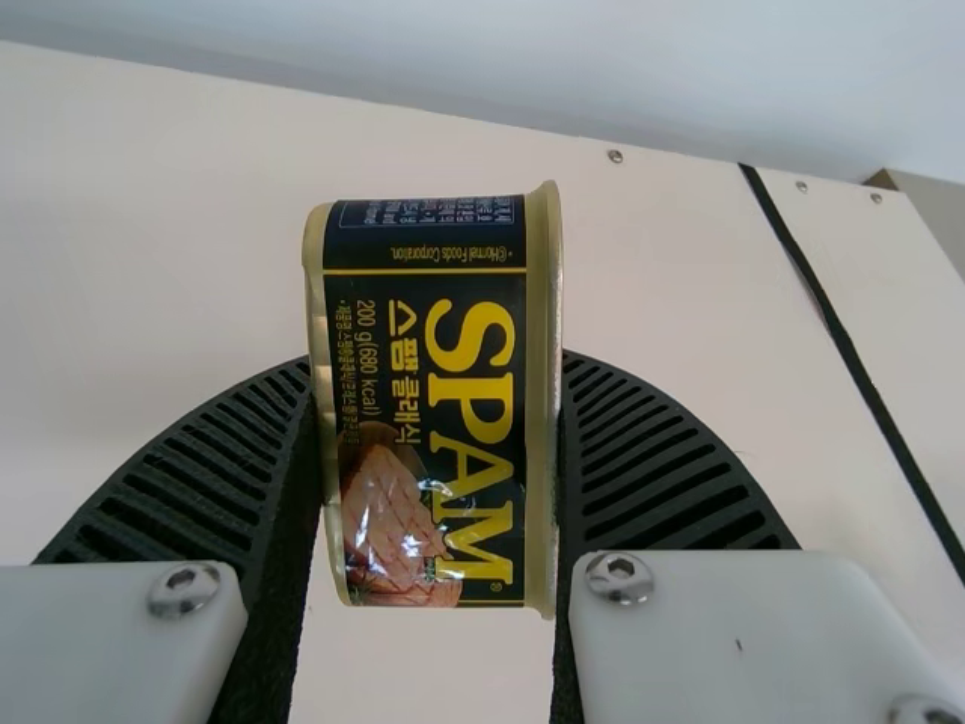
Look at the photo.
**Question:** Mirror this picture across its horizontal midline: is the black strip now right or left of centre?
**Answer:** Right.

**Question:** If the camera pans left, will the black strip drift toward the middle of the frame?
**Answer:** No.

